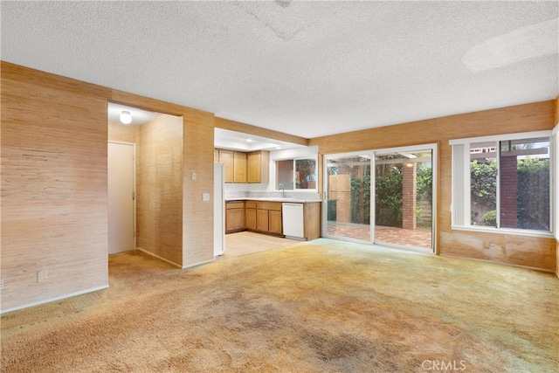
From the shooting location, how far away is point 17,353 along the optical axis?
1984mm

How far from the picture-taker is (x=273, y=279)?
358 cm

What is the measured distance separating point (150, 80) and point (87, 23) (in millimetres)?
1119

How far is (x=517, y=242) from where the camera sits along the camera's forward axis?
4133 millimetres

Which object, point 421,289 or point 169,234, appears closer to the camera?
point 421,289

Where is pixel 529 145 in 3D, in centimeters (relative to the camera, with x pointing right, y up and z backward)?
(387, 63, -411)

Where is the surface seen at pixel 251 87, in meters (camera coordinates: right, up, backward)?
(-0.35, 1.25, -3.37)

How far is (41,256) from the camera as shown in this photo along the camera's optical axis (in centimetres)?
284

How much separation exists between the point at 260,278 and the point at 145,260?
2.18 m

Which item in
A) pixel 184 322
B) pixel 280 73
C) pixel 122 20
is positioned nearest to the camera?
pixel 122 20

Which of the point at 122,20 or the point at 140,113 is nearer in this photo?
the point at 122,20

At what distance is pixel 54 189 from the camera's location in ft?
9.64

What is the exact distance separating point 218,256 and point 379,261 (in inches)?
109

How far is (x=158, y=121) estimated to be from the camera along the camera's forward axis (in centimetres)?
465

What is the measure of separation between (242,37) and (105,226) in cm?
279

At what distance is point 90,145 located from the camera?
3201 mm

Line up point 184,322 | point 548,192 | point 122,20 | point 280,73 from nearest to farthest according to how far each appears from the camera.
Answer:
point 122,20
point 184,322
point 280,73
point 548,192

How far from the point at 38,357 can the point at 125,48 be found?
2.57 metres

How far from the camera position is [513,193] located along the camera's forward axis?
423 centimetres

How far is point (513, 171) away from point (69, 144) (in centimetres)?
624

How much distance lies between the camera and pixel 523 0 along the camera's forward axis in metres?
1.77

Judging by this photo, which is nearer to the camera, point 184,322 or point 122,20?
point 122,20

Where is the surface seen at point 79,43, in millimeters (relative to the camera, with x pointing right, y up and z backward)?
(-1747, 1248, -2318)
